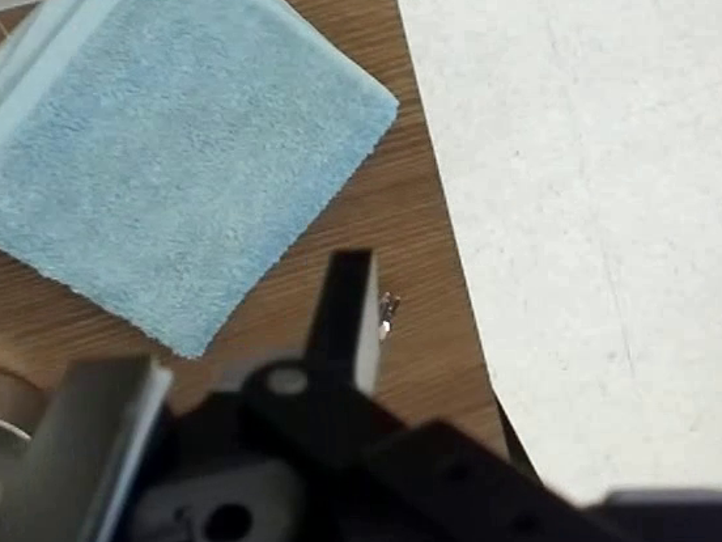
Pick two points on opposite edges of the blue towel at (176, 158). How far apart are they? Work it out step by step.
Actual size ~ 14.8 cm
Edge pixels: (42, 50), (286, 247)
Apparent size = sqrt((286 - 42)**2 + (247 - 50)**2) = 314 px
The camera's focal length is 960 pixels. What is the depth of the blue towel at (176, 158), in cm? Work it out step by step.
Depth = focal length * actual size / apparent size = 960 * 14.8 / 314 = 45.2 cm
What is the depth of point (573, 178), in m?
1.328
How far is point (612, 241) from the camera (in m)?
1.359
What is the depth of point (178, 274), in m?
0.474
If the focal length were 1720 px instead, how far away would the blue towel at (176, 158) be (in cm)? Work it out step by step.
Depth = focal length * actual size / apparent size = 1720 * 14.8 / 314 = 81.1 cm
